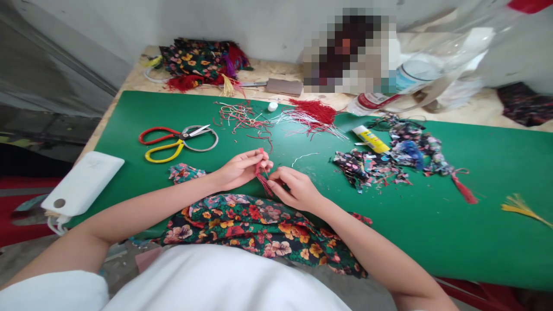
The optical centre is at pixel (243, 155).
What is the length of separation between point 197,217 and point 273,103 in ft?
1.164

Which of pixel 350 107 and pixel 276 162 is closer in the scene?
pixel 276 162

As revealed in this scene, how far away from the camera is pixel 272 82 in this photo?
0.357 meters

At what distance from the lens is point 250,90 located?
0.361 m

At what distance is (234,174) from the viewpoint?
9.51 inches

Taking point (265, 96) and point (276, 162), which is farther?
point (265, 96)

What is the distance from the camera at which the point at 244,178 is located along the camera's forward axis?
0.899 feet

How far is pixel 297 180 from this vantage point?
8.73 inches

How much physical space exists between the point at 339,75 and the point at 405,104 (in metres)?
0.205

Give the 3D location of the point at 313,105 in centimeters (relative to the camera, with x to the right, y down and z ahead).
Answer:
(17.3, -16.4, 34.0)

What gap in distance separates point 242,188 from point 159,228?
0.186 m

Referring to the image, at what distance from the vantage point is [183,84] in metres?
0.348

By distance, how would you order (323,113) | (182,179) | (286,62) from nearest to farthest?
(182,179)
(323,113)
(286,62)

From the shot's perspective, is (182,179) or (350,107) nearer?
(182,179)

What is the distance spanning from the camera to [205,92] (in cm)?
35.7

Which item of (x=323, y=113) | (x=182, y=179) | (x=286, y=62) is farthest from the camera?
(x=286, y=62)

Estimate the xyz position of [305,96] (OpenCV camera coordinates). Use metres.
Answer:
(0.162, -0.205, 0.361)

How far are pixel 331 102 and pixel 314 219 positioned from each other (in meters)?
0.373

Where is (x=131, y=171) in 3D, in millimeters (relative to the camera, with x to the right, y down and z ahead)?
(-239, 46, 293)

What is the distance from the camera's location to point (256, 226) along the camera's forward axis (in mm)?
252

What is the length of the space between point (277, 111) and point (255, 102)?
64 mm

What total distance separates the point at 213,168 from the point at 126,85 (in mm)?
370

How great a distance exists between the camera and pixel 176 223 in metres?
0.264
